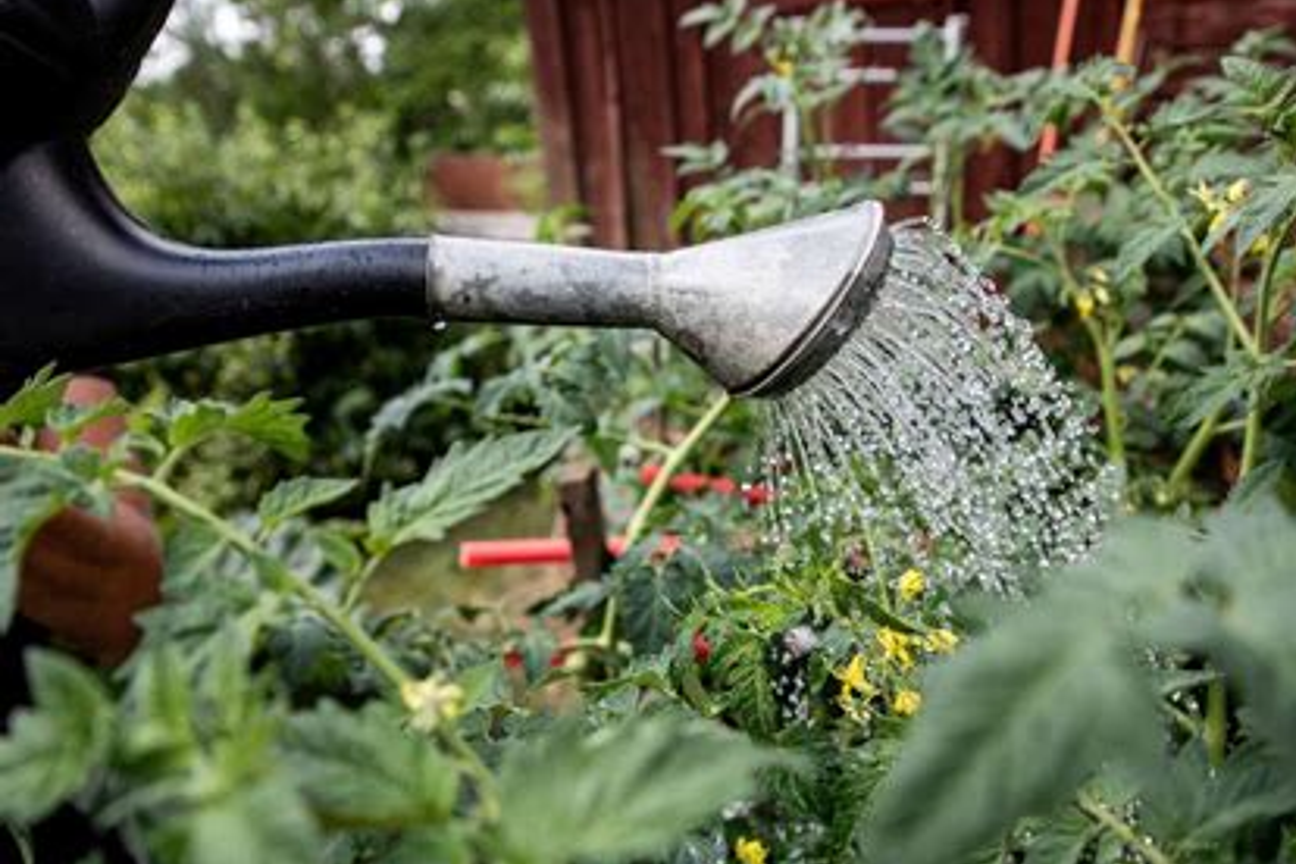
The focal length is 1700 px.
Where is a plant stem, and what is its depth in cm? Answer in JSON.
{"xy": [655, 499], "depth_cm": 96.8}
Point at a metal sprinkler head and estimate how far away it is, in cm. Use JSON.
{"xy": [690, 292], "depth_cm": 62.3}
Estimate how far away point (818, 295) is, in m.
0.612
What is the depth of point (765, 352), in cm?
62.3
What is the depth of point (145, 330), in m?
0.639
